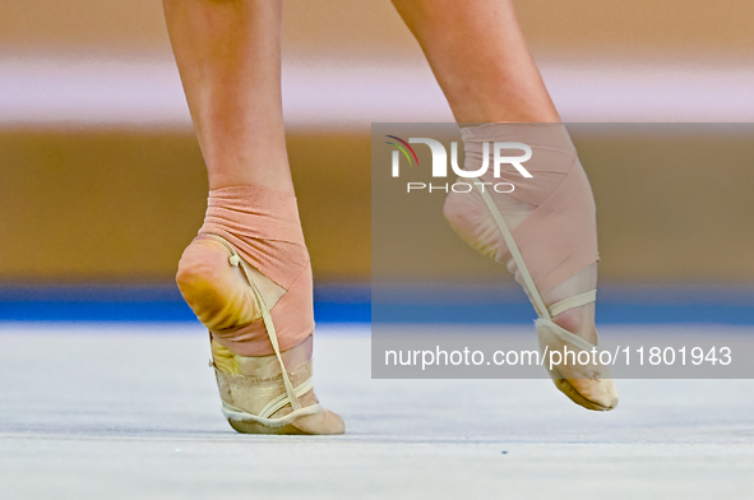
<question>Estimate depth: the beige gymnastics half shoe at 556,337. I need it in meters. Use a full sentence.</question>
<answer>The estimated depth of the beige gymnastics half shoe at 556,337 from the camera is 1.072 meters.</answer>
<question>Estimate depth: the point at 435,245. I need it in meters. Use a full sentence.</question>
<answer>The estimated depth of the point at 435,245 from the camera is 1.194 meters.</answer>
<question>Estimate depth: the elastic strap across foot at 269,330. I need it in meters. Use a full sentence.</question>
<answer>The estimated depth of the elastic strap across foot at 269,330 from the camera is 1.036 meters.</answer>
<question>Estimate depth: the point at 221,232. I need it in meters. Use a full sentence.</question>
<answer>The estimated depth of the point at 221,232 from the camera is 1.036 meters.</answer>
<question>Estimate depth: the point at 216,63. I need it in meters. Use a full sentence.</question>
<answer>The estimated depth of the point at 216,63 from the camera is 1.025 meters.</answer>
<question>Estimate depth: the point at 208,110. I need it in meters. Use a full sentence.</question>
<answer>The estimated depth of the point at 208,110 from the camera is 1.034 meters.</answer>
